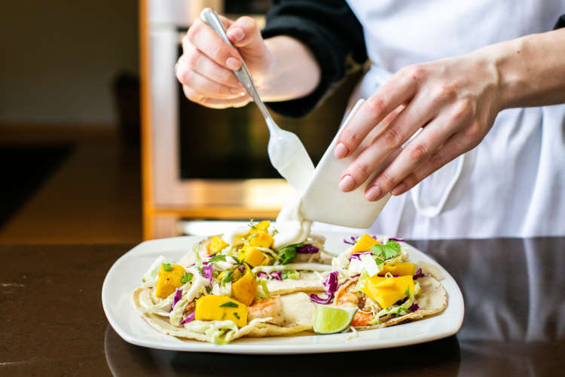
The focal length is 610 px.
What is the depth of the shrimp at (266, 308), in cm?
74.7
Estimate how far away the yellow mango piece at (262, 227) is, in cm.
94.6
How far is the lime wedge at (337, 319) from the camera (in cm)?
72.9
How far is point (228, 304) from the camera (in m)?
0.721
